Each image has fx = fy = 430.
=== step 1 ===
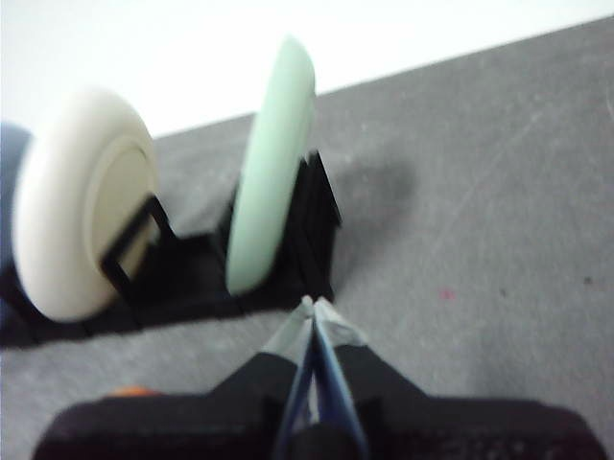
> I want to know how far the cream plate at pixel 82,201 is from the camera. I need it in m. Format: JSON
{"value_m": 0.314}
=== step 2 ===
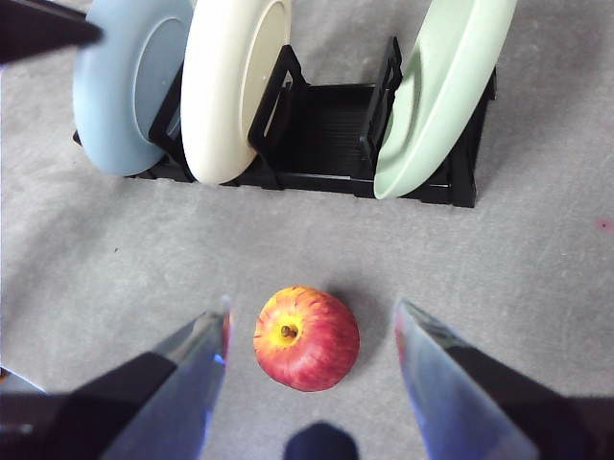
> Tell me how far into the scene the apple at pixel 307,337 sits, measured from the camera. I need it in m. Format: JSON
{"value_m": 0.276}
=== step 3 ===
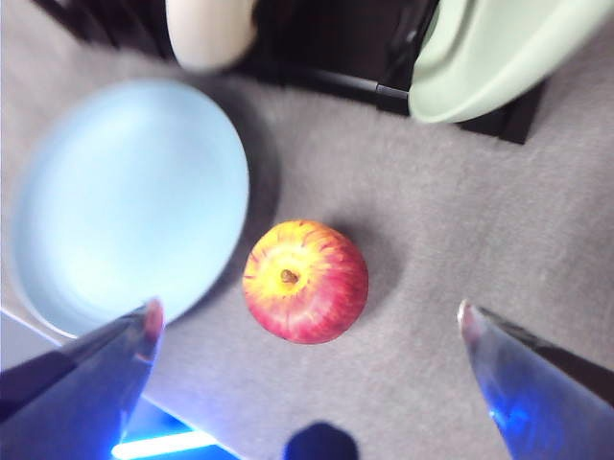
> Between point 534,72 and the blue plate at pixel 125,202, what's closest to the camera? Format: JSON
{"value": "point 534,72"}
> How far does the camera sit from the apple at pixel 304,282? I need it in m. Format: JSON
{"value_m": 0.226}
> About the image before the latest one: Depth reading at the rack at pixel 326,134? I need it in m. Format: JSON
{"value_m": 0.423}
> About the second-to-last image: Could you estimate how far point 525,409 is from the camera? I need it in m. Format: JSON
{"value_m": 0.070}
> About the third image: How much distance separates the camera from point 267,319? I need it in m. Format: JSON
{"value_m": 0.228}
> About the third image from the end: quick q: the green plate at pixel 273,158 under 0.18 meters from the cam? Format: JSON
{"value": false}
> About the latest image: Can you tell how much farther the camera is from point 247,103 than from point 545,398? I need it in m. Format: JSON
{"value_m": 0.271}
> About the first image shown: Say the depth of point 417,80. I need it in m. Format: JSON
{"value_m": 0.662}
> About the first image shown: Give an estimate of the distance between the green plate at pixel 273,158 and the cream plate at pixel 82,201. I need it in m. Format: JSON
{"value_m": 0.156}
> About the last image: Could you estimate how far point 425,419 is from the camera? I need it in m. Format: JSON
{"value_m": 0.254}
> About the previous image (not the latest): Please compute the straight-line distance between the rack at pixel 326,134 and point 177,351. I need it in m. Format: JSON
{"value_m": 0.352}
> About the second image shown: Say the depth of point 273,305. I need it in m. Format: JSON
{"value_m": 0.296}
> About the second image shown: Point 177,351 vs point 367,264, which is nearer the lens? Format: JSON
{"value": "point 177,351"}
